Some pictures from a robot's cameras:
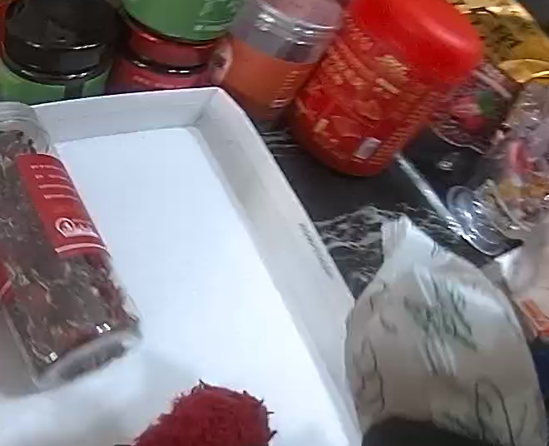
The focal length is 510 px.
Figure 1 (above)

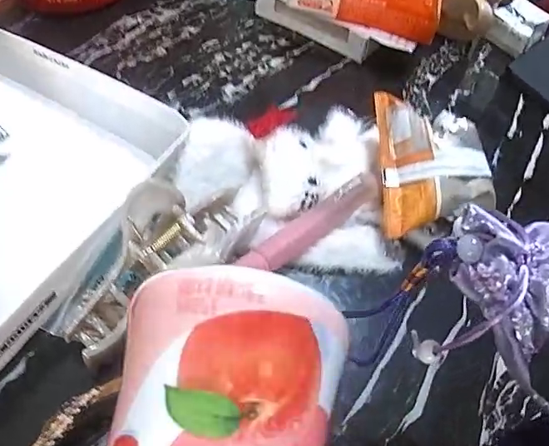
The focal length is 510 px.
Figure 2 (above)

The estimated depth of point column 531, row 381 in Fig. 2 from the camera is one hundred twenty-nine millimetres.
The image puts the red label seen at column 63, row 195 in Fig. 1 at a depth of two hundred twenty-two millimetres.
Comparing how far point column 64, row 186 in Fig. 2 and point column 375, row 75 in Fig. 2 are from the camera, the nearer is point column 64, row 186 in Fig. 2.
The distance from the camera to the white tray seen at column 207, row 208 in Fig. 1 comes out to three hundred thirty-one millimetres.
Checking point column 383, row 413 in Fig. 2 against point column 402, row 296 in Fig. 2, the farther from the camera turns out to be point column 402, row 296 in Fig. 2.
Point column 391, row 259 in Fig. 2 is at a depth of three hundred six millimetres.
